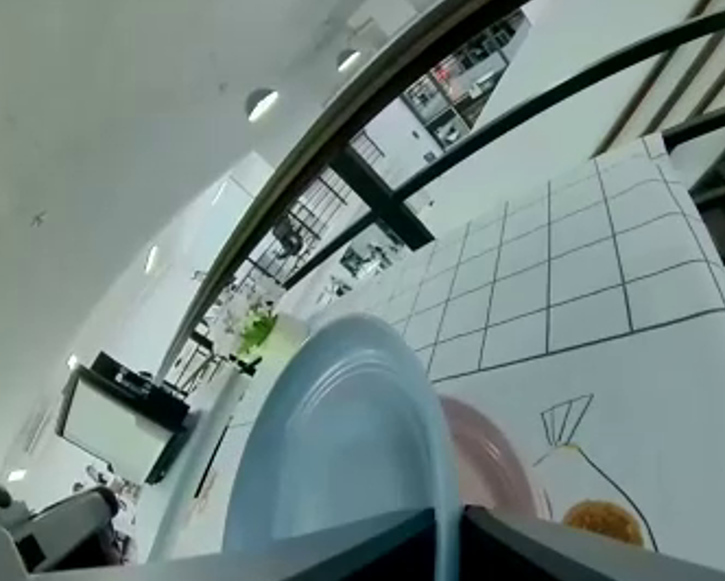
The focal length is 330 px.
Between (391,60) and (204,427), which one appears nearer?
(391,60)

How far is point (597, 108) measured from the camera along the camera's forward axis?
1451mm

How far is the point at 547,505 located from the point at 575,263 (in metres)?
0.217

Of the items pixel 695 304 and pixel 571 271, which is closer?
pixel 695 304

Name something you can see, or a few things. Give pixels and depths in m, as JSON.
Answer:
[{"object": "pink plate", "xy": [498, 448], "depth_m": 0.199}]

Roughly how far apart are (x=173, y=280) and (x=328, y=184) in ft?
10.750

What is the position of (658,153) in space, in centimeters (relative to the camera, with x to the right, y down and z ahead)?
(32.0, -17.7, 27.4)

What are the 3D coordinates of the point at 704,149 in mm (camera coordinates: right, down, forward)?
(1833, -934, 1201)

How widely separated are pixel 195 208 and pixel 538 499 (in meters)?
6.355

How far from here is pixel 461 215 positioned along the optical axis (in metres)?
2.354

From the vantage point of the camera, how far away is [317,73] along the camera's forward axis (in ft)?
19.575

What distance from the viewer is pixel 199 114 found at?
180.29 inches

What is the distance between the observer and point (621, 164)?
0.303 m

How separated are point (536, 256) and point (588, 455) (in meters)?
0.223

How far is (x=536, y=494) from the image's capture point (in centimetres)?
15.9

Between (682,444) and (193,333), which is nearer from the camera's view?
(682,444)

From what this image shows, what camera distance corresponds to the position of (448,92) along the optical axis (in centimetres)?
639.5

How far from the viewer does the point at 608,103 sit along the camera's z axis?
4.611ft
